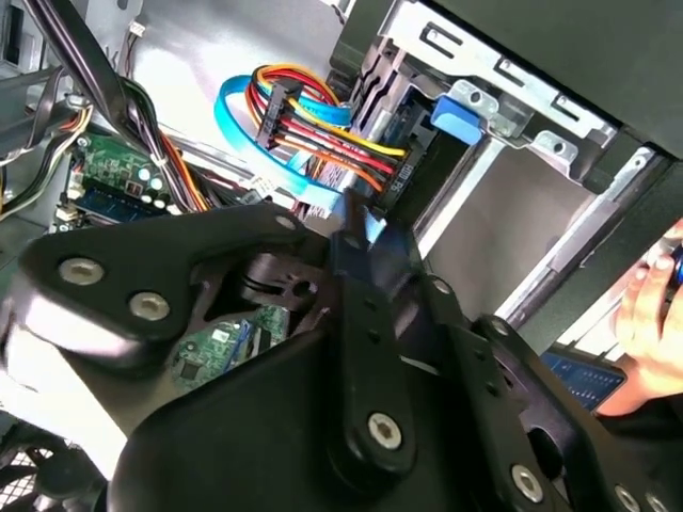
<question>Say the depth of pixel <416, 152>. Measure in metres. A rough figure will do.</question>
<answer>Around 0.15 m.</answer>
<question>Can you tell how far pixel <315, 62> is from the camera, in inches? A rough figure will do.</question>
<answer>Roughly 11 in.</answer>
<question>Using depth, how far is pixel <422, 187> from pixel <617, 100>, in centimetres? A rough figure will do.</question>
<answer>~7 cm</answer>
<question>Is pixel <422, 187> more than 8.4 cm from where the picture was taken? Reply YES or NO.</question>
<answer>YES</answer>
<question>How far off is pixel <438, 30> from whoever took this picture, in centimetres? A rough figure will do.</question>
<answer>About 12 cm from the camera.</answer>
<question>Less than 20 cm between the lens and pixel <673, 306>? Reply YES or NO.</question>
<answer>NO</answer>
